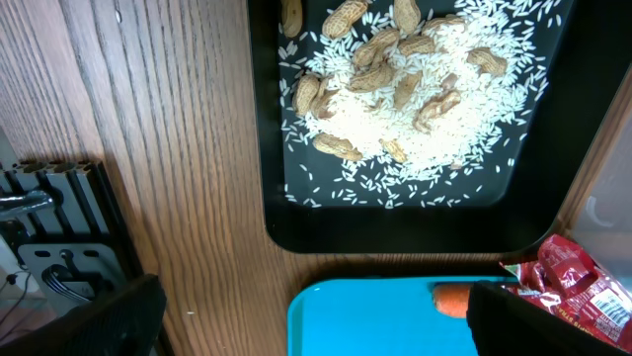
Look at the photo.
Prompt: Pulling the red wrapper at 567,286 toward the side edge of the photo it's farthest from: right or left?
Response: Left.

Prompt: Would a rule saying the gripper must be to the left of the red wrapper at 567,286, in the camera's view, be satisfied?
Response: Yes.

